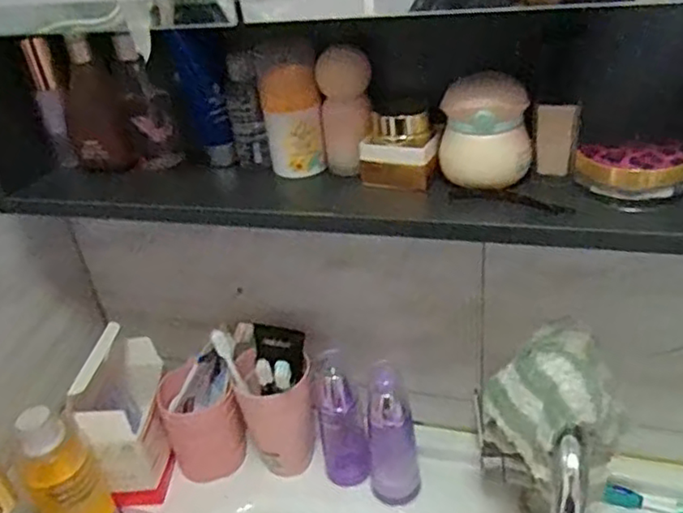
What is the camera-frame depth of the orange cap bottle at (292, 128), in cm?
50.6
